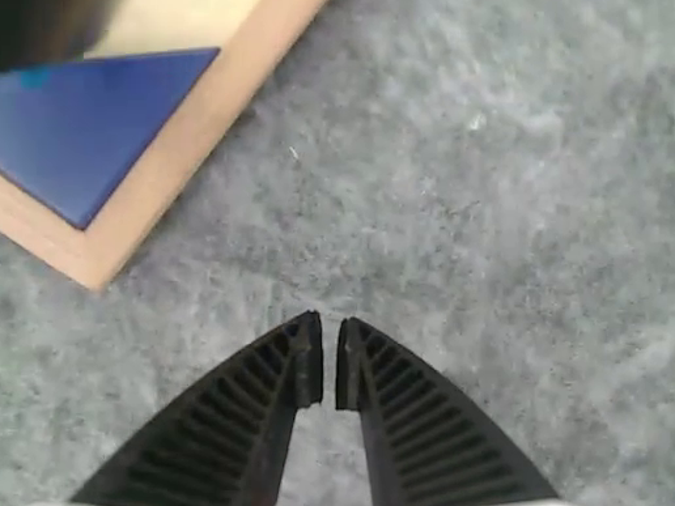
<question>I want to know how far pixel (8, 160) is from the camera. Measure in mm.</question>
<answer>125 millimeters</answer>
<question>What's the camera's distance to pixel (601, 425)? Measure in mm.</question>
<answer>152 millimeters</answer>
<question>Next, the distance between pixel (580, 318) and pixel (8, 160). Measure in mm.</question>
<answer>135 millimeters</answer>
